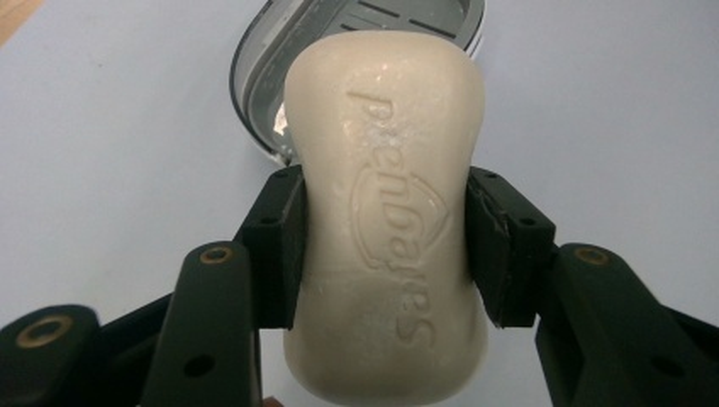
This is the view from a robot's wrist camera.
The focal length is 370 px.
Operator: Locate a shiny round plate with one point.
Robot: I don't see the shiny round plate anywhere in the frame.
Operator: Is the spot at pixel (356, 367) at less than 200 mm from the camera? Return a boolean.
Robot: true
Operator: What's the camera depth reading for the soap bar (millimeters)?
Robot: From the lens, the soap bar is about 89 mm away.
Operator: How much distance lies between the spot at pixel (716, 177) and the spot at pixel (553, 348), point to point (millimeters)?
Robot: The distance from the spot at pixel (716, 177) to the spot at pixel (553, 348) is 224 mm.
